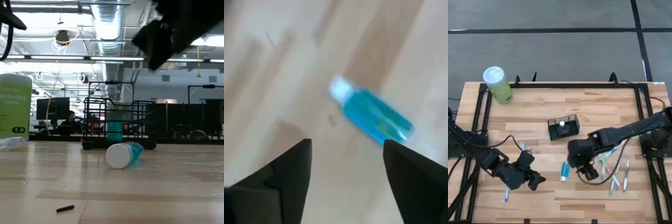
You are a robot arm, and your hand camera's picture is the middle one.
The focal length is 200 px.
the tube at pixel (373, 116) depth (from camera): 20.2 cm
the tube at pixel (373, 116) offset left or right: right 3.3 cm
